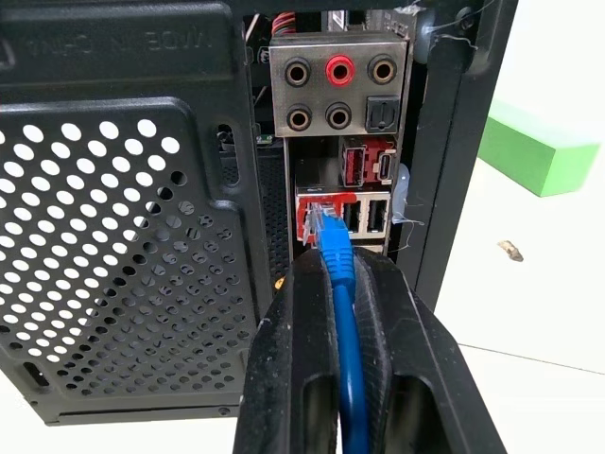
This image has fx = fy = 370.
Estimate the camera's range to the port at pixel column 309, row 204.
about 12.1 centimetres
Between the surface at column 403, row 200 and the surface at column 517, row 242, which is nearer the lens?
the surface at column 403, row 200
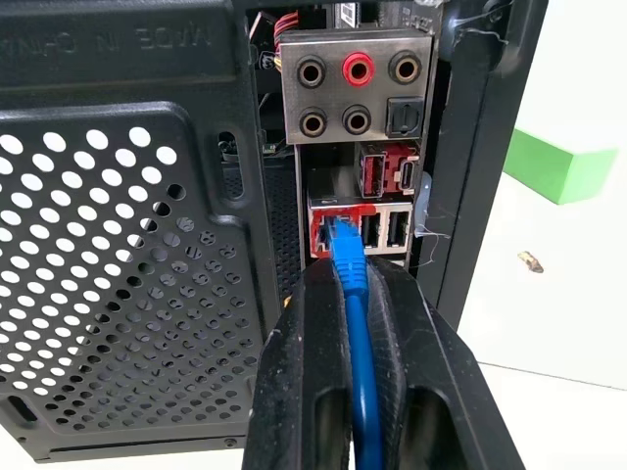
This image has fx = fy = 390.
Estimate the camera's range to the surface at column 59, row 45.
about 8.2 centimetres
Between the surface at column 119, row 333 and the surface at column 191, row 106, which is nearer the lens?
the surface at column 191, row 106
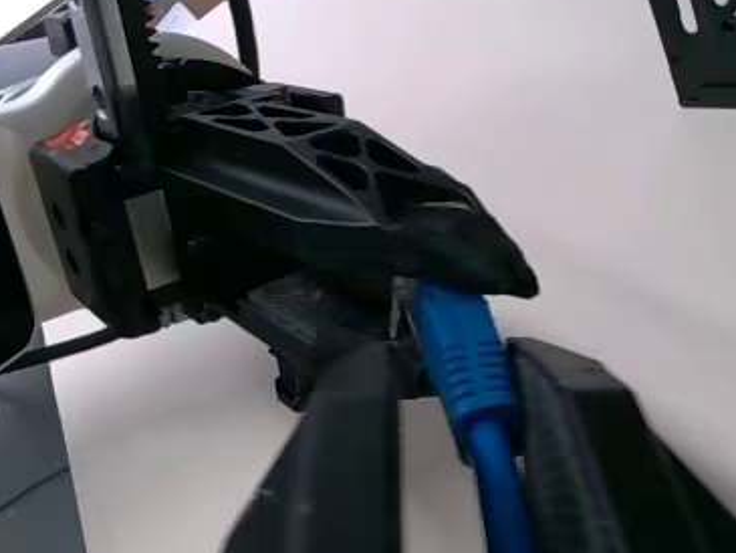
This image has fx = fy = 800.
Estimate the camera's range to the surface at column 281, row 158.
about 12.9 centimetres
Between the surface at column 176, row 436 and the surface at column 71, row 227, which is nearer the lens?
the surface at column 71, row 227
